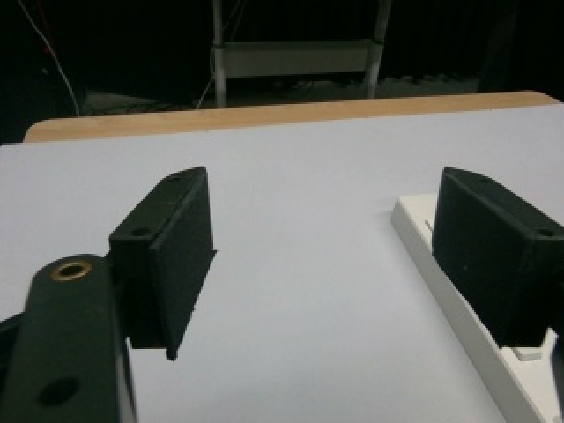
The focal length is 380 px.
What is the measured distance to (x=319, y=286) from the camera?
0.265 metres

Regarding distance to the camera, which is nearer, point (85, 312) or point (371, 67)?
point (85, 312)

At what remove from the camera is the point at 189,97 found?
6.636 ft

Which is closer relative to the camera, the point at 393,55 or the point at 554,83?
the point at 554,83

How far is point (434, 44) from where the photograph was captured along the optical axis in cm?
236.0

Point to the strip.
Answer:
(453, 291)

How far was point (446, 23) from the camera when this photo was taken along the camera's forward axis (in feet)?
7.477

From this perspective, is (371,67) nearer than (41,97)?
No

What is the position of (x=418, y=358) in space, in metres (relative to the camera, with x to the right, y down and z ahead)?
(0.081, 0.088, 0.223)

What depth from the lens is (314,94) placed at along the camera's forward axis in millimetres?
2384

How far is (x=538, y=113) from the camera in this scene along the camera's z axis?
55.4 cm

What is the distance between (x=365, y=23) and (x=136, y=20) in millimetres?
1147

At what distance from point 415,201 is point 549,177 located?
0.209 meters

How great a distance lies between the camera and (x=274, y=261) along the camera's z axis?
0.283 m

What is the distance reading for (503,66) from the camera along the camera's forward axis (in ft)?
4.661

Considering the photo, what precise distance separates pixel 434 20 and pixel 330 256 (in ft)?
8.110

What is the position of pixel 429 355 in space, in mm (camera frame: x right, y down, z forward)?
(89, 86, 225)

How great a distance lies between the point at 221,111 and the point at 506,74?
1334 millimetres
